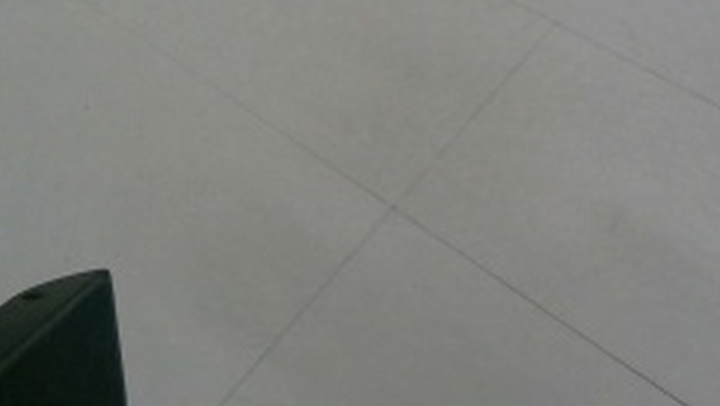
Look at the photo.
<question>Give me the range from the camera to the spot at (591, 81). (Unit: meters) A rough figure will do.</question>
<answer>0.22</answer>
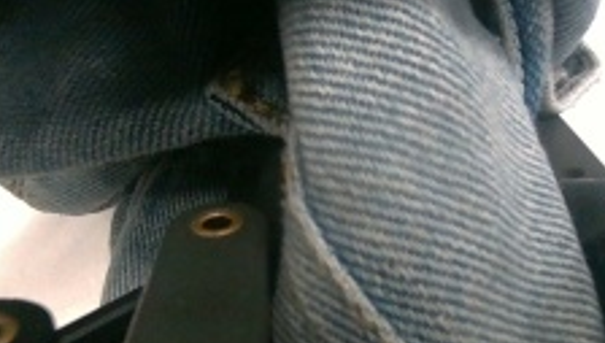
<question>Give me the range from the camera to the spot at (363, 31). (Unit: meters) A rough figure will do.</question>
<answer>0.07</answer>
